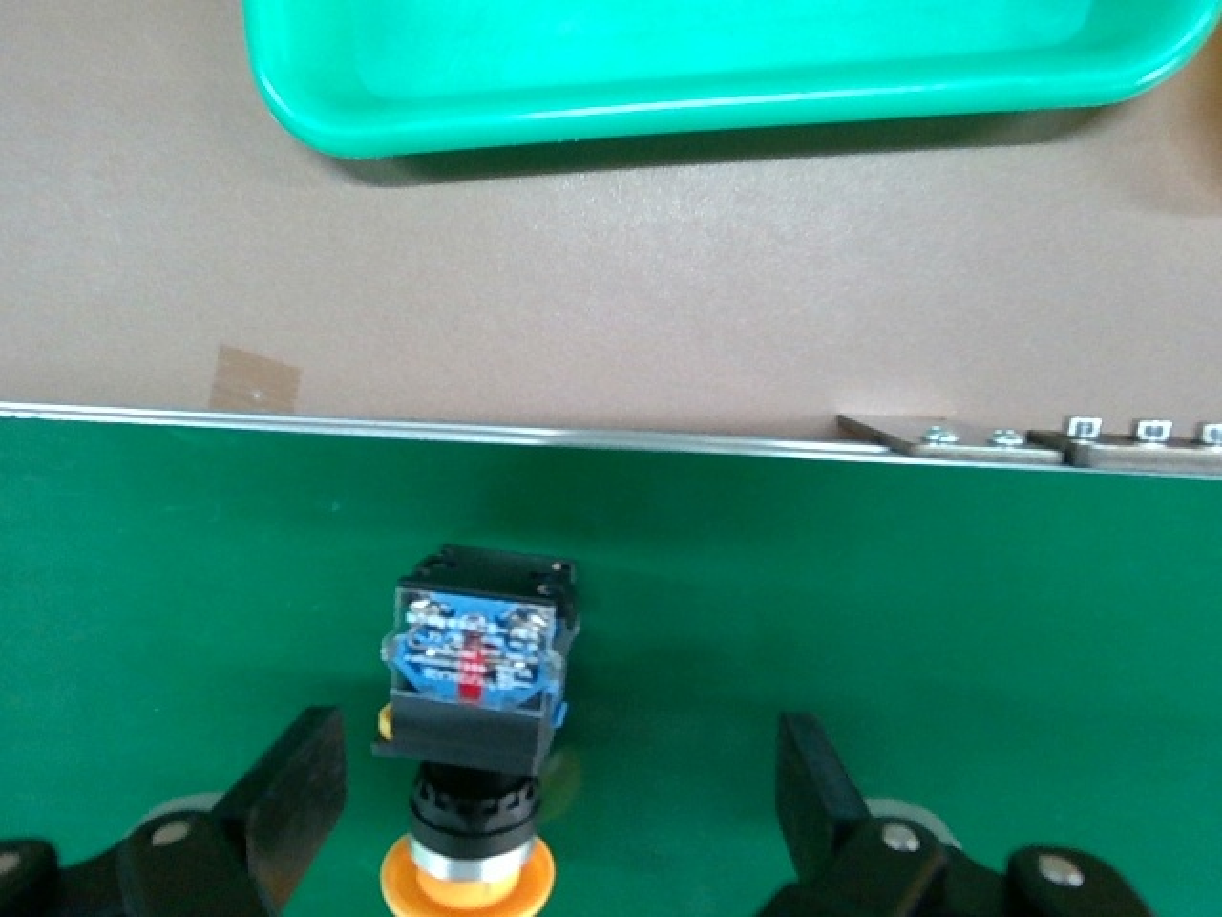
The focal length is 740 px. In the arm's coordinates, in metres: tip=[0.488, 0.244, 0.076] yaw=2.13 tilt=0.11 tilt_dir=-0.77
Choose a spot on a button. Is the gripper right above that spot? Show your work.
Button: at (474, 698)
Spot straight below the gripper: (568, 727)
Offset right in the picture: about -0.015 m
Offset up in the picture: about 0.015 m
Picture right, in the arm's axes = (cos(yaw), sin(yaw)) = (cos(2.13), sin(2.13)) = (-0.531, 0.848)
Picture up, in the arm's axes = (-sin(yaw), cos(yaw)) = (-0.848, -0.531)
Move = offset right * picture right + offset up * picture up = -0.015 * (-0.531, 0.848) + 0.015 * (-0.848, -0.531) = (-0.005, -0.021) m
Goal = tip + move = (0.488, 0.244) + (-0.005, -0.021) = (0.483, 0.223) m
Distance to move = sqrt((-0.005)^2 + (-0.021)^2) = 0.022 m
Lined up (within 0.02 m)? 0.022 >= 0.02, so no
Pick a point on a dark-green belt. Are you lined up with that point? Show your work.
Dark-green belt: at (917, 612)
Spot straight below the gripper: (568, 727)
Offset right in the picture: about 0.079 m
Offset up in the picture: about 0.023 m
Picture right, in the arm's axes = (cos(yaw), sin(yaw)) = (cos(2.13), sin(2.13)) = (-0.531, 0.848)
Picture up, in the arm's axes = (-sin(yaw), cos(yaw)) = (-0.848, -0.531)
Move = offset right * picture right + offset up * picture up = 0.079 * (-0.531, 0.848) + 0.023 * (-0.848, -0.531) = (-0.061, 0.055) m
Goal = tip + move = (0.488, 0.244) + (-0.061, 0.055) = (0.427, 0.299) m
Distance to move = sqrt((-0.061)^2 + 0.055^2) = 0.082 m
Lined up (within 0.02 m)? 0.082 >= 0.02, so no
